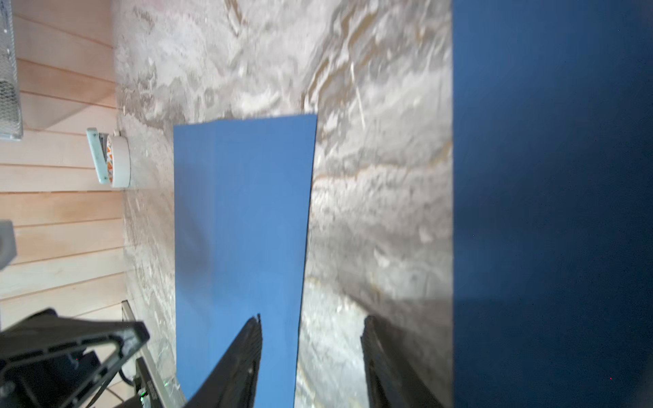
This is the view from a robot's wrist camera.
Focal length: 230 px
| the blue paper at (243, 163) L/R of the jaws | Left |
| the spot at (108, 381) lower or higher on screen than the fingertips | Lower |
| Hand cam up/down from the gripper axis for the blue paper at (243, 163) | Up |
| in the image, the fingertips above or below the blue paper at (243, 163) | Below |
